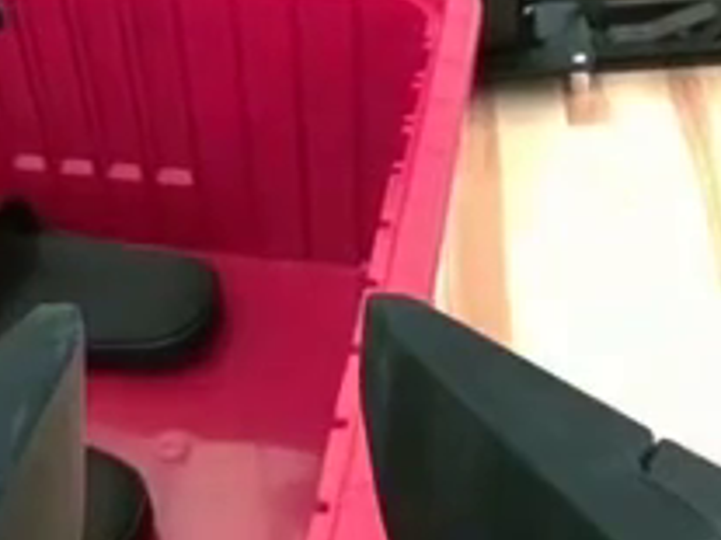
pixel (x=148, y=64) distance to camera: 625 millimeters
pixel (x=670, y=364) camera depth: 656 millimeters
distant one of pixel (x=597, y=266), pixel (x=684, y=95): pixel (x=684, y=95)
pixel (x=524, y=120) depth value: 825 millimeters
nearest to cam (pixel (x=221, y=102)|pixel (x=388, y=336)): pixel (x=388, y=336)
